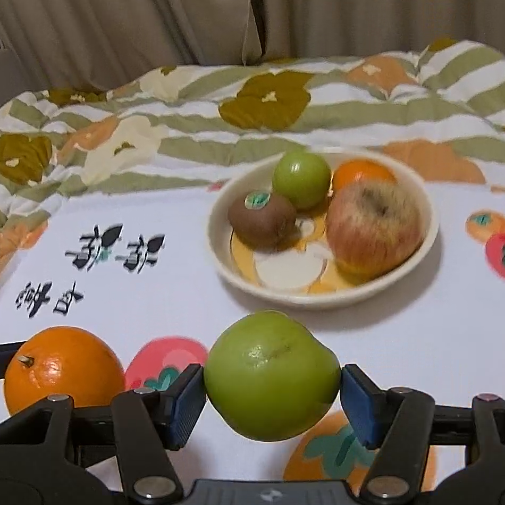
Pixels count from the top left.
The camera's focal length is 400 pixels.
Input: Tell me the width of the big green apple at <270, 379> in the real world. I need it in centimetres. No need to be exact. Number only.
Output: 5
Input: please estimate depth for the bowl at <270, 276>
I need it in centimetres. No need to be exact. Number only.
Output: 32
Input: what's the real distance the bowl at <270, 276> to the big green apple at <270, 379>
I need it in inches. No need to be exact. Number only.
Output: 8
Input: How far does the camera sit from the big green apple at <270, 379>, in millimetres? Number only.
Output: 123
